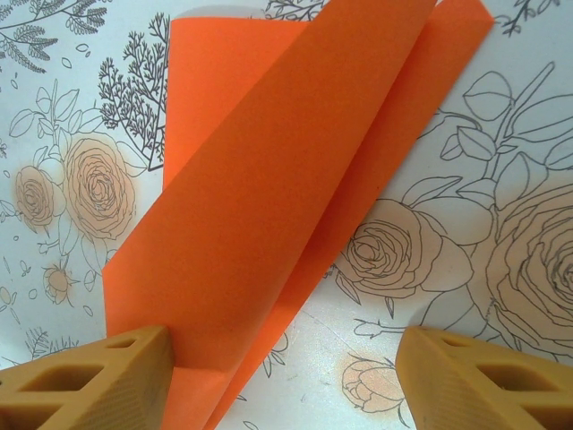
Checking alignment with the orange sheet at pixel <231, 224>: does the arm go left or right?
left
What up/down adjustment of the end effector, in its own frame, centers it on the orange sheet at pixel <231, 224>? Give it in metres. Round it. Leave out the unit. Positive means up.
0.03
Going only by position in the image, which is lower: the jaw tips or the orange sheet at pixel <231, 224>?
the jaw tips
